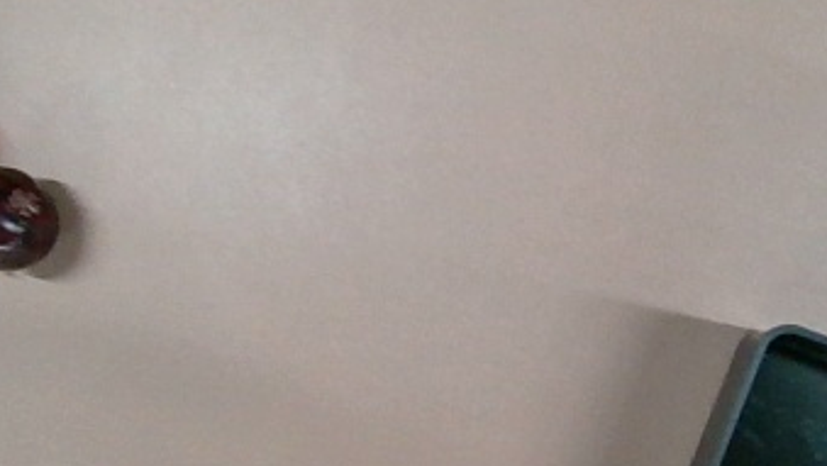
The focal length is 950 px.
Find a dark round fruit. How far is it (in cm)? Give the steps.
Position in the image: (3, 223)
Edge pixels: (4, 167), (4, 269)
Size in pixels = 269 - 167 = 102 px
True size ≈ 5.9 cm
Distance = focal length * true size / size in pixels = 950 * 5.9 / 102 = 55.0 cm
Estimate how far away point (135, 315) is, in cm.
57.9
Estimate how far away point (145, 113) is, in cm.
57.1
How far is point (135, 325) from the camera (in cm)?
57.9
